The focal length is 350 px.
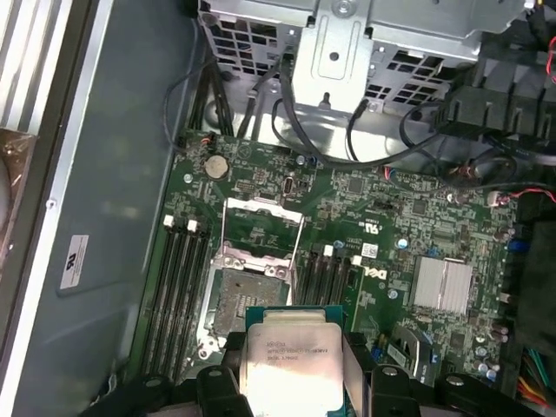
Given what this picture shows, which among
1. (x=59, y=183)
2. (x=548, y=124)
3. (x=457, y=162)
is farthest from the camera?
(x=457, y=162)

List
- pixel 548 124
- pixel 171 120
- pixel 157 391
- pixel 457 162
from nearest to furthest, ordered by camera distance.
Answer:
pixel 157 391
pixel 548 124
pixel 171 120
pixel 457 162

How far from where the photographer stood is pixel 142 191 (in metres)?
0.263

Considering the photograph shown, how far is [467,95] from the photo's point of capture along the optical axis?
0.230 m

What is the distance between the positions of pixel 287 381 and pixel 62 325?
0.438ft

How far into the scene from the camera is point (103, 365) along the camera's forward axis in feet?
0.862

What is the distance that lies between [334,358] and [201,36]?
291 millimetres

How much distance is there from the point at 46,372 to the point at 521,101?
0.337m

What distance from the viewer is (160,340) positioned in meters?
0.295

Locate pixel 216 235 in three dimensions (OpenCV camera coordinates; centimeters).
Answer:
(-5.2, 2.1, 30.2)

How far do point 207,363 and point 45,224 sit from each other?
19.2 cm

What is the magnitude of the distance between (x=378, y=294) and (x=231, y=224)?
14.0cm

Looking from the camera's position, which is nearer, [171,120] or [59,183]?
[59,183]

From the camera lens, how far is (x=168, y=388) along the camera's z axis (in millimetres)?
102

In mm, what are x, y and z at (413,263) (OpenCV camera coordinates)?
(119, 44, 297)

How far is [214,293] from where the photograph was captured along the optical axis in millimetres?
296

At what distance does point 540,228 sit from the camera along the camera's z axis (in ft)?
0.876

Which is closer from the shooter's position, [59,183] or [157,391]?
[157,391]

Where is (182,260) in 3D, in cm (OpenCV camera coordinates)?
(-8.1, 4.2, 30.0)

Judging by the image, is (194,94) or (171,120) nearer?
(171,120)

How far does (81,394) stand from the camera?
0.236 metres

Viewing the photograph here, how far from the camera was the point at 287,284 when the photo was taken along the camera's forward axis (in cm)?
29.6

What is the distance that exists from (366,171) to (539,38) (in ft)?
0.474
